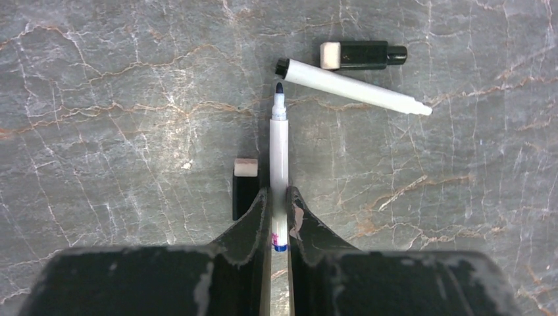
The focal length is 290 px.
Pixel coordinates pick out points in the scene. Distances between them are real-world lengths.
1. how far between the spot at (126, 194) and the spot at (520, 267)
~0.247 m
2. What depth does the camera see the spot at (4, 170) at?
~0.132 m
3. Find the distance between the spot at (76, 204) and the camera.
~0.140 m
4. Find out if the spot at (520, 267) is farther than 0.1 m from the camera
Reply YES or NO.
YES
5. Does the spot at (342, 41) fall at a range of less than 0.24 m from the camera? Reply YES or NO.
YES
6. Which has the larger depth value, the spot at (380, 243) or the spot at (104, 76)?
the spot at (380, 243)
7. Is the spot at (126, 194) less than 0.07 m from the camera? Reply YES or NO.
NO
